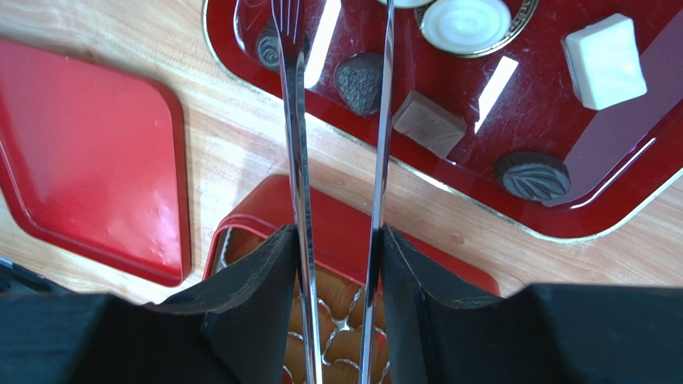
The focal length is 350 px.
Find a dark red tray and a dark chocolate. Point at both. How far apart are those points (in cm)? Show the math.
Dark red tray: at (537, 120), depth ≈ 17.5 cm
Dark chocolate: at (359, 68), depth ≈ 17.2 cm
Gap in the image plane ≈ 9.5 cm
Depth gap = 17.5 - 17.2 = 0.3 cm
Total distance = √(gap in the image plane² + depth gap²) = √(9.5² + 0.3²) = 9.5 cm
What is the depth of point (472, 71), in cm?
17.3
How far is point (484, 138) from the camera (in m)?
0.186
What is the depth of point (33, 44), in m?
0.240
